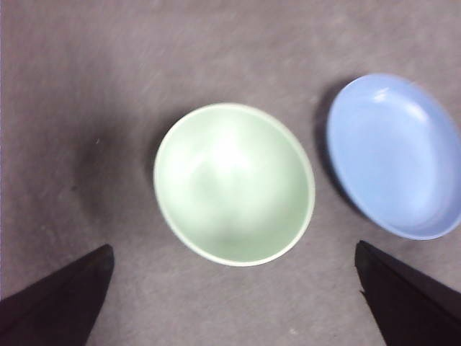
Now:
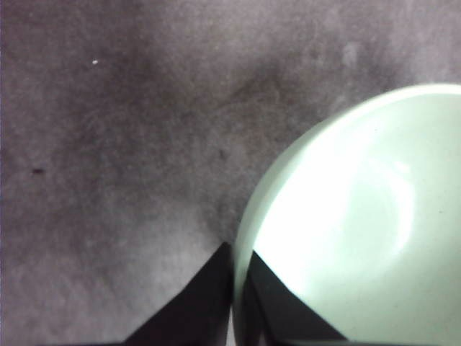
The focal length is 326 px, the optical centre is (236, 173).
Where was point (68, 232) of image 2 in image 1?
[87, 216]
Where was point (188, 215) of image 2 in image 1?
[148, 206]
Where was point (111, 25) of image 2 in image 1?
[104, 124]
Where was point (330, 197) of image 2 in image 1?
[223, 188]
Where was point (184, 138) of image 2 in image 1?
[142, 168]
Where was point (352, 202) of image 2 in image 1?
[235, 189]
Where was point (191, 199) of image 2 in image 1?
[148, 197]
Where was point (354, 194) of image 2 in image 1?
[235, 185]
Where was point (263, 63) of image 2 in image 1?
hidden
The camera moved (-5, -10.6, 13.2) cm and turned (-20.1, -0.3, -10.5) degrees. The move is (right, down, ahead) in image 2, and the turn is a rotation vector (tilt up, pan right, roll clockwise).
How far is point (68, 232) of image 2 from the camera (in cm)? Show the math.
Match in image 1: (87, 216)
Lens distortion: small
Corrected for the turn = (87, 216) rotated by (20.1, 0.3, 10.5) degrees = (90, 72)
Shift in y = 72 - 232 = -160 px
Pixels from centre = 72 - 173 = -101 px
Depth = (focal length * move down - pixels from centre * move ahead) / shift = (326 * (-10.6) - (-101) * 13.2) / (-160) = (-3455.6 - (-1333.2)) / (-160) = -2122.4 / (-160) = 13.3 cm
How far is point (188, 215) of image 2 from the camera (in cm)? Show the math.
Match in image 1: (148, 206)
Lens distortion: small
Corrected for the turn = (148, 206) rotated by (20.1, 0.3, 10.5) degrees = (153, 73)
Shift in y = 73 - 215 = -142 px
Pixels from centre = 73 - 173 = -100 px
Depth = (focal length * move down - pixels from centre * move ahead) / shift = (326 * (-10.6) - (-100) * 13.2) / (-142) = (-3455.6 - (-1320)) / (-142) = -2135.6 / (-142) = 15.0 cm
